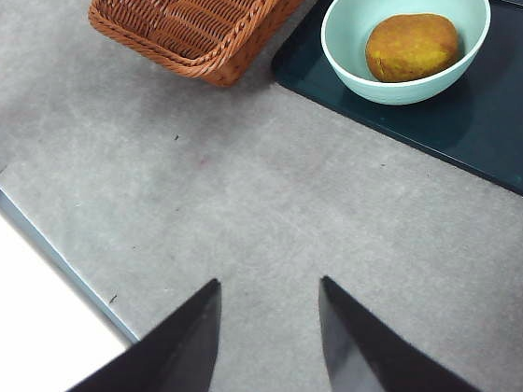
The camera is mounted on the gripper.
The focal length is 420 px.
State the position of the oval golden-brown fruit relative to the fingertips of the gripper as x, y, z values in inches, with the camera axes being x right, y down, z forward.
Answer:
(4.1, -5.5, 7.7)
